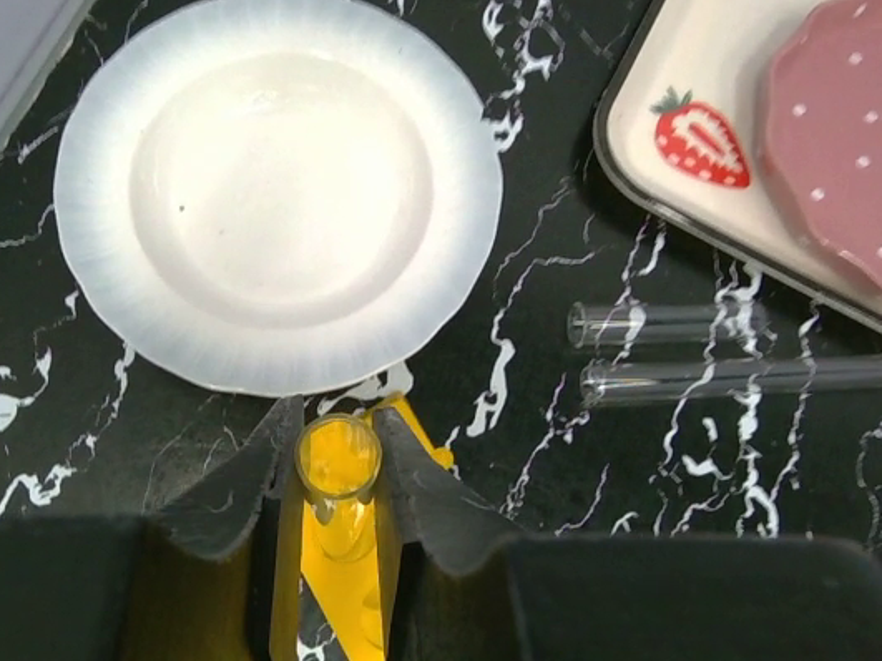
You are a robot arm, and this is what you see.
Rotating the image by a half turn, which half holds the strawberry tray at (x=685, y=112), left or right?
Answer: left
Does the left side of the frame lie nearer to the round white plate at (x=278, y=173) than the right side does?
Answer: yes
